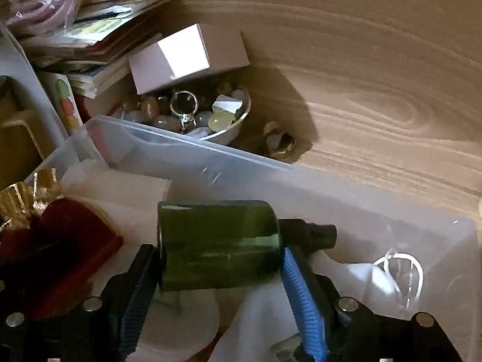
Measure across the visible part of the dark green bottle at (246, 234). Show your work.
True span: about 3.7 cm
Opposite edges: (246, 200), (248, 284)
Span in the image = sqrt((248 - 246)^2 + (284 - 200)^2) = 84 px
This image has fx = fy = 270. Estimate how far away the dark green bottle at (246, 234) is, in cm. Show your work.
Distance = focal length * true span / span in the image = 270 * 3.7 / 84 = 11.9 cm
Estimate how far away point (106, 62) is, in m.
0.168
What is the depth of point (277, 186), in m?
0.144
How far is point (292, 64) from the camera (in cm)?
21.4
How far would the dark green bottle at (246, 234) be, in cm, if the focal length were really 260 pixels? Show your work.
Distance = focal length * true span / span in the image = 260 * 3.7 / 84 = 11.5 cm
